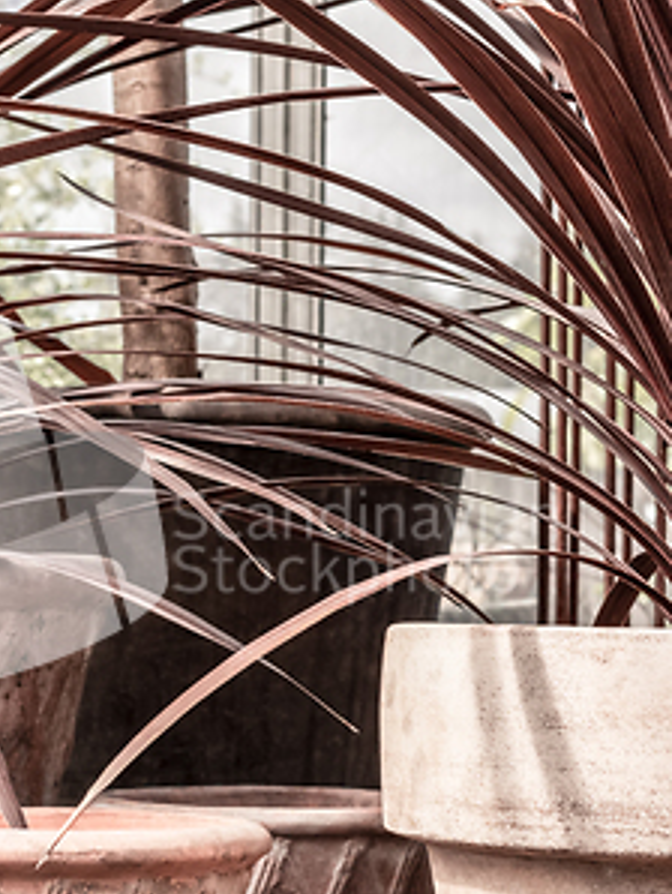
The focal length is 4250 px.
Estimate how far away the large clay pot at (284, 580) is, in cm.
236.4
